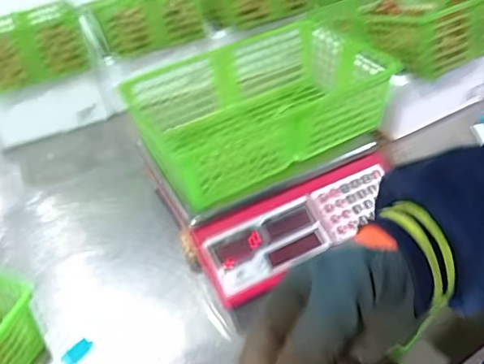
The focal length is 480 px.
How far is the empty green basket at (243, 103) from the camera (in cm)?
72.2
